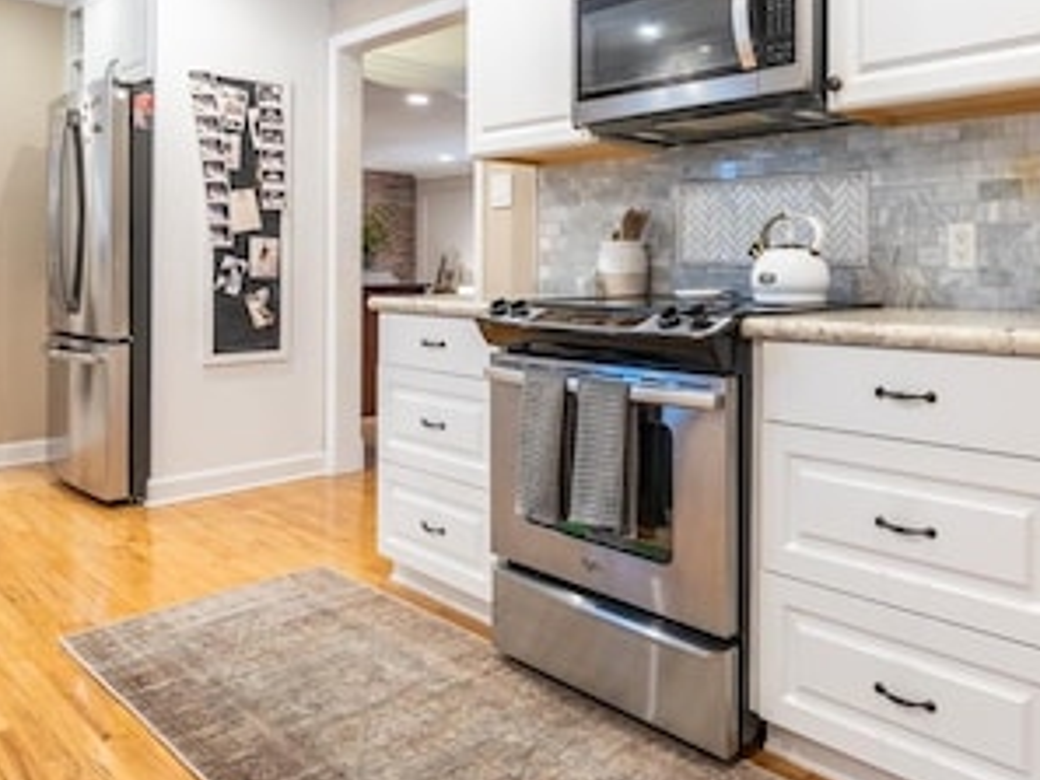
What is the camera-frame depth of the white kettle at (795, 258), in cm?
220.1
